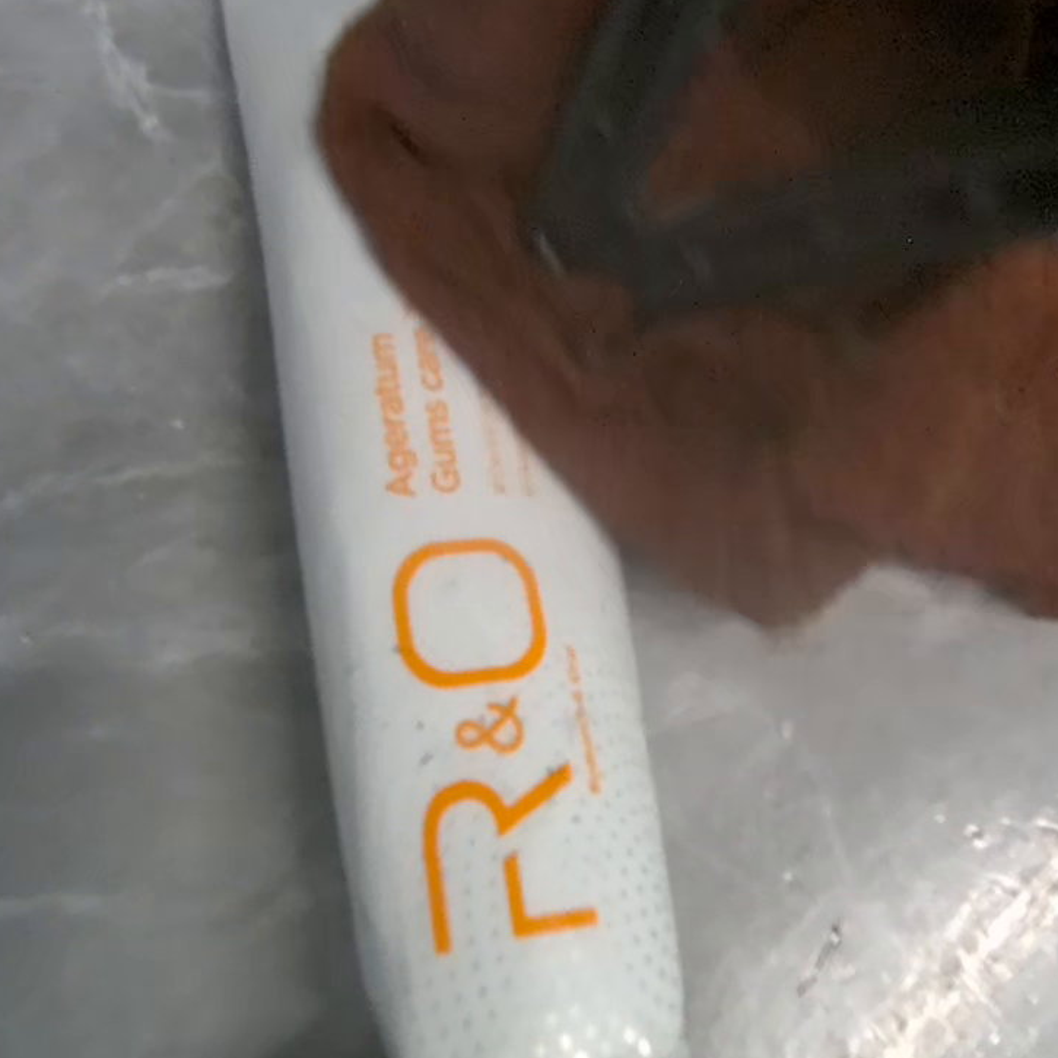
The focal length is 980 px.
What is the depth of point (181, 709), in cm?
11.5
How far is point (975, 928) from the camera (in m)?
0.120
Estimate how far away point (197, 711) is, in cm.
11.5
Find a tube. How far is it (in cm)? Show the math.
Position in the image: (461, 574)
Endpoints: (315, 662), (627, 628)
Apparent span = √((627 - 315)² + (662 - 628)²) = 314 px
Physical span ≈ 3.4 cm
Depth = focal length · physical span / apparent span = 980 · 3.4 / 314 = 10.6 cm
